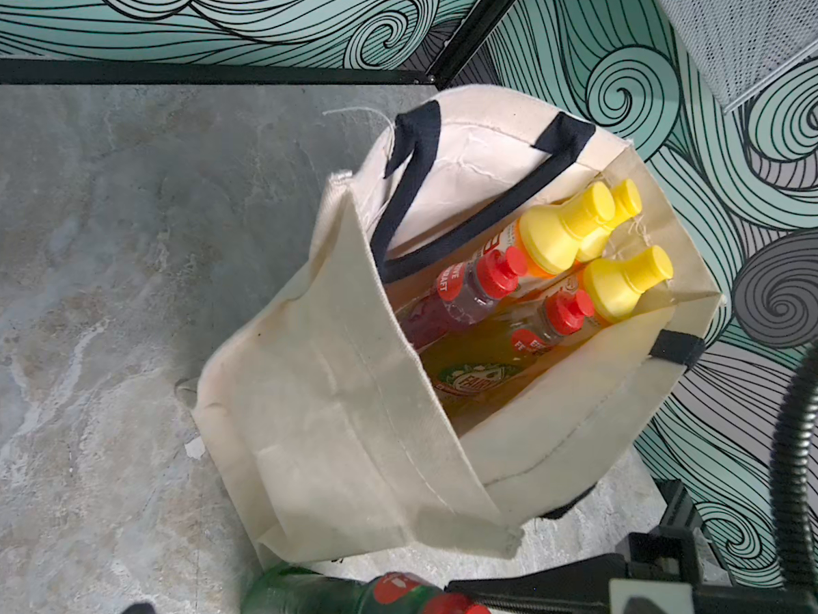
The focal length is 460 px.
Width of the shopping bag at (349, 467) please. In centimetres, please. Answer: 17.7cm, roughly.
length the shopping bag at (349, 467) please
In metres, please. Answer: Best guess, 0.371m.
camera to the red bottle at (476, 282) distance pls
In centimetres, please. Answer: About 31.9cm from the camera.
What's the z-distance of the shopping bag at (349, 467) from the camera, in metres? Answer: The camera is 0.232m from the shopping bag at (349, 467).
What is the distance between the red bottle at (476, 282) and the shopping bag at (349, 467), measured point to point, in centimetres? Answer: 15.6cm
